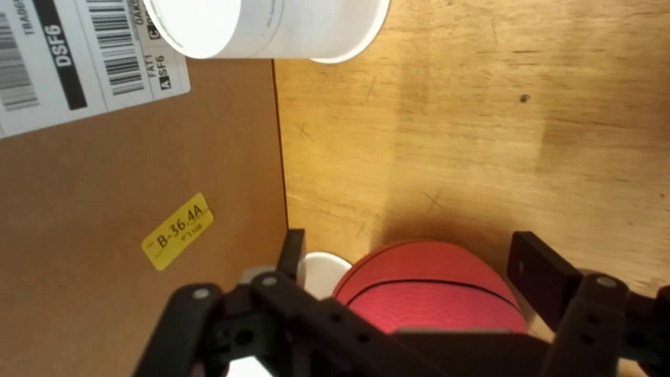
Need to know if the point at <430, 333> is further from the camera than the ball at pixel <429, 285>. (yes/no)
No.
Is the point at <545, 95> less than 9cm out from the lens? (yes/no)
No.
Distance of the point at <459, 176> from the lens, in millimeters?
243mm.
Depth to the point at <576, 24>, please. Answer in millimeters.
183mm.
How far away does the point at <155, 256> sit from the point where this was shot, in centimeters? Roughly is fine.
22cm.
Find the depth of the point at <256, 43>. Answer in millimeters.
172mm.
